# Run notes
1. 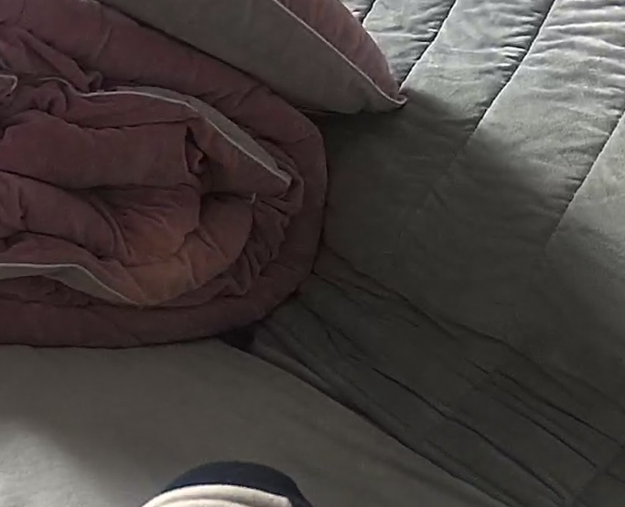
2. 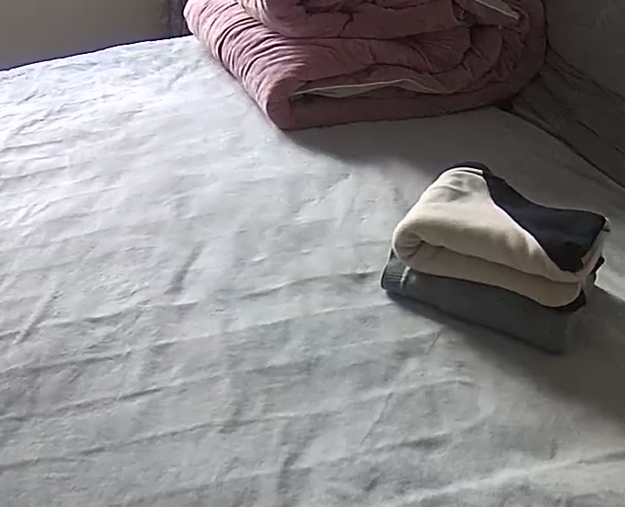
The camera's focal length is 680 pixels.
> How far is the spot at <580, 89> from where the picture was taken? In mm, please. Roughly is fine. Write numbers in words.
one thousand ninety-two millimetres
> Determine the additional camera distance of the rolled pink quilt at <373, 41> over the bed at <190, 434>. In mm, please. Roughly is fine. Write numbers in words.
five hundred forty-eight millimetres
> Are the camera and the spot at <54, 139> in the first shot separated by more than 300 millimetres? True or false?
true
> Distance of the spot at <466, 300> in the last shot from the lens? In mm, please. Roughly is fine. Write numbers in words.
six hundred sixty-six millimetres
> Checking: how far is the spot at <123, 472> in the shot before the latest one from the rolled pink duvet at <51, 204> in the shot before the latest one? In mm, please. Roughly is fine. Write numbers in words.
two hundred seventy millimetres
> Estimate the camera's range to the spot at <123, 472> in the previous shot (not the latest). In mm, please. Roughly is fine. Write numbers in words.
three hundred seventy millimetres
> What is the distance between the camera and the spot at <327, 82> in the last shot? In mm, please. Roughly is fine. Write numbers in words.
one thousand seventy-three millimetres
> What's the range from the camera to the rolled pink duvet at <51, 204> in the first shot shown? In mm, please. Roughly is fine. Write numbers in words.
five hundred forty-nine millimetres
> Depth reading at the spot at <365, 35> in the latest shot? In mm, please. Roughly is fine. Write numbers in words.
one thousand eighty millimetres
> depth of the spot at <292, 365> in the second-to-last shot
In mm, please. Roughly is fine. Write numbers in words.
six hundred sixty-three millimetres
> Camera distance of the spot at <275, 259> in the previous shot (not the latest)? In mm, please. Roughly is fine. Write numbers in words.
seven hundred thirty-four millimetres
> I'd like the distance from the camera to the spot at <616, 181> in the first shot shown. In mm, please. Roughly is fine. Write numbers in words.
five hundred sixty-six millimetres
